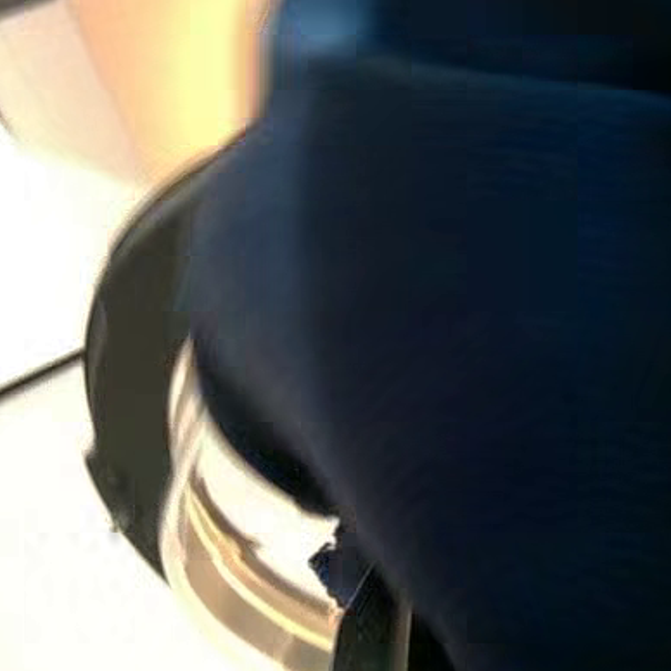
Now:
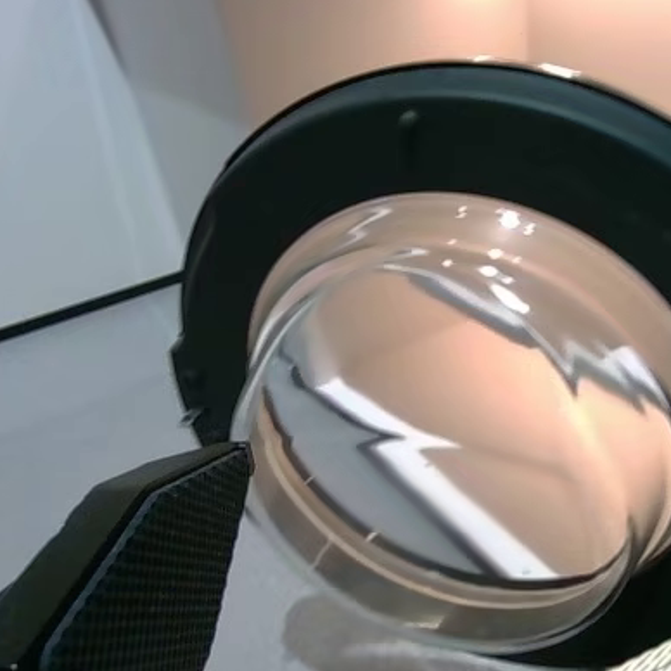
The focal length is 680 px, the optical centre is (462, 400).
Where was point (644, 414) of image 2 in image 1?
hidden
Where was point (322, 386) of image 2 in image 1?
[257, 483]
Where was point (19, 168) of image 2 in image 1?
out of view
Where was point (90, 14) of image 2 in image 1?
out of view
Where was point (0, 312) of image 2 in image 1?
out of view
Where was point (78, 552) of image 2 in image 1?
on the gripper
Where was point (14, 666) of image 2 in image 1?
on the gripper
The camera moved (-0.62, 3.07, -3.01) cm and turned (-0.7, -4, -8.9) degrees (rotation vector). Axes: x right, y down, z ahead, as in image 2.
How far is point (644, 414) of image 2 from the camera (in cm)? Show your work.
Same point in image 1: hidden, so can't triangulate
Depth by eye ≈ 33.7 cm
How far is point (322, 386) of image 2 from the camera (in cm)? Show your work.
Same point in image 1: (257, 483)
Lens distortion: small
Corrected for the turn = (257, 483) rotated by (0.7, 4, 8.9) degrees = (298, 445)
Disparity in y = 445 - 386 = 59 px
Pixels from centre = 445 - 400 = 45 px
Depth = (focal length × move down - pixels from centre × move ahead) / disparity = (680 × 3.07 - 45 × (-3.01)) / 59 = (2087.6 - (-135.45)) / 59 = 2223.05 / 59 = 37.7 cm
